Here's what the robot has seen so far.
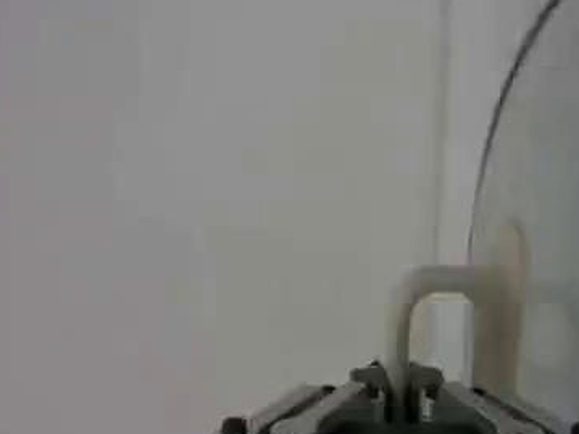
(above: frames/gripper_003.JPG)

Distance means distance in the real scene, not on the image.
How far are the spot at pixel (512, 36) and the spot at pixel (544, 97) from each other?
Looks like 68 millimeters.
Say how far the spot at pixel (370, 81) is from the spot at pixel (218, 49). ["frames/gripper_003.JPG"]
Around 131 millimeters.
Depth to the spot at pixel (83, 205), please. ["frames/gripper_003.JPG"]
About 492 millimeters.
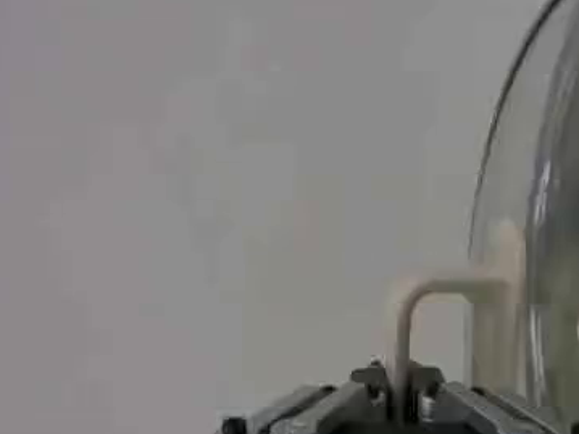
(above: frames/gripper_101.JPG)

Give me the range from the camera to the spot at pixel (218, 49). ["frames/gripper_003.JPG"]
Its depth is about 468 millimeters.
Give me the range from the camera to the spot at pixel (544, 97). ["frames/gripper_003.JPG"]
Roughly 287 millimeters.
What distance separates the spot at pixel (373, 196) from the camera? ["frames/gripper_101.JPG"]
527 millimeters, roughly.
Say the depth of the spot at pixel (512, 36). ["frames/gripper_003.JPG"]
About 334 millimeters.
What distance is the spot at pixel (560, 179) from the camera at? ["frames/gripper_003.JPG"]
Depth: 270 millimeters.
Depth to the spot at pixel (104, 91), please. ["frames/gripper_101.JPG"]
552 millimeters, roughly.
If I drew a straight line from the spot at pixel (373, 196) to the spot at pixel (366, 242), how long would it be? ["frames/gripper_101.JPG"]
approx 48 millimeters
